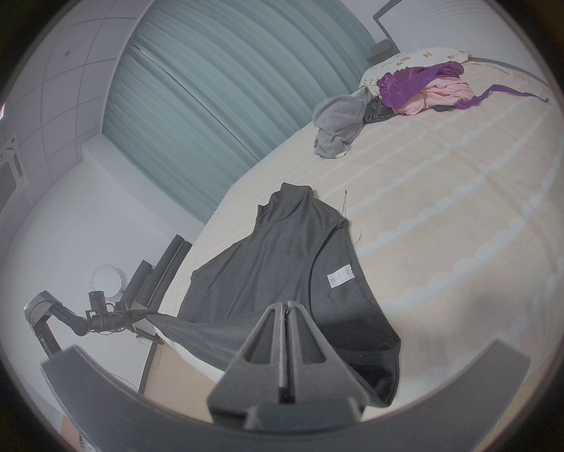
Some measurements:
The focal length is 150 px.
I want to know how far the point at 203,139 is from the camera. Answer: I'd say 1.536 m.
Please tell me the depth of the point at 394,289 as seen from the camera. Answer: Around 0.125 m.
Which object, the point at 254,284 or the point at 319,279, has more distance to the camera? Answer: The point at 254,284 is the farther one.
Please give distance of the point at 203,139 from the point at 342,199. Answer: Roughly 1.919 m in a straight line.
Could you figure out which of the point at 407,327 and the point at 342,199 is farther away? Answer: The point at 342,199, by depth.
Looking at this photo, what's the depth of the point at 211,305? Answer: Estimated at 0.328 m.
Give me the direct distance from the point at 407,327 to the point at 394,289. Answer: The distance is about 0.041 m.
